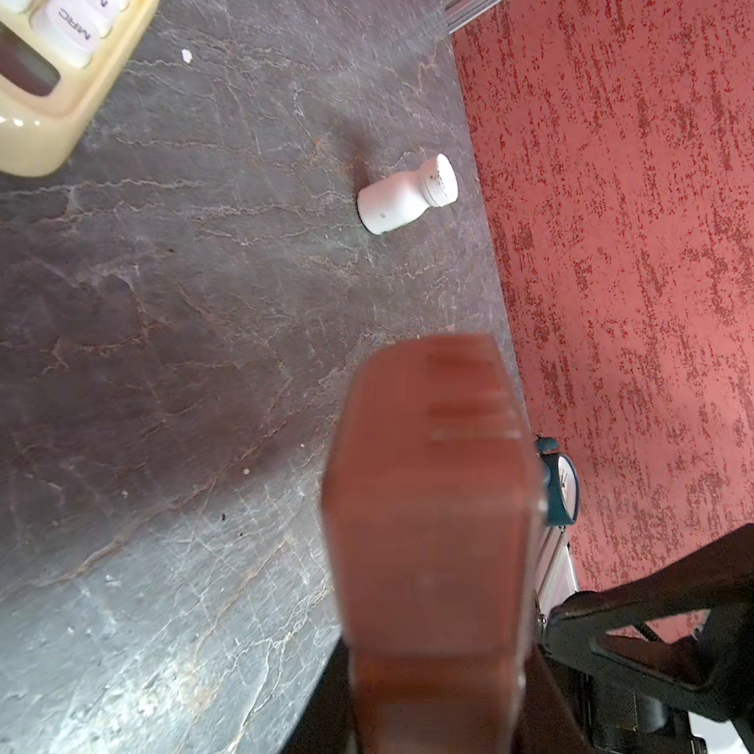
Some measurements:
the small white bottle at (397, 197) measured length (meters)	0.08
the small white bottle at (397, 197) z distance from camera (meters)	0.31
